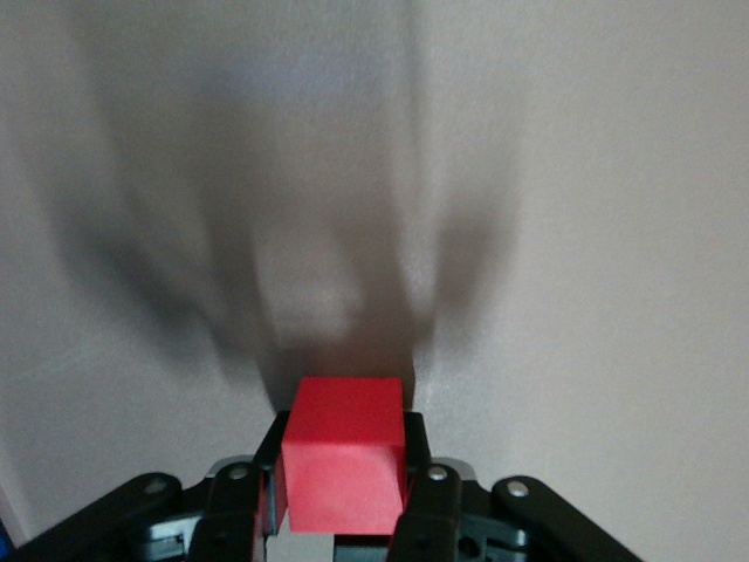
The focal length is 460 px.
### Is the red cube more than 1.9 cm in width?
yes

